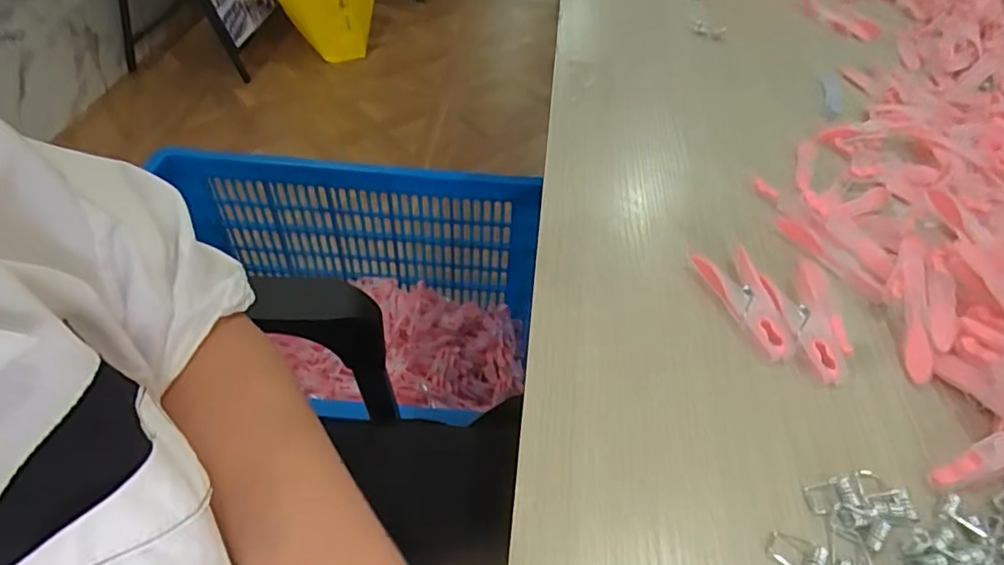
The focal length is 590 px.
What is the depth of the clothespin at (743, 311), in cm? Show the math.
Edge pixels: (697, 253), (782, 359)
Physical size ~ 8.0 cm
Size in the image = sqrt((782 - 697)**2 + (359 - 253)**2) = 136 px
Depth = focal length * physical size / size in the image = 590 * 8.0 / 136 = 34.7 cm
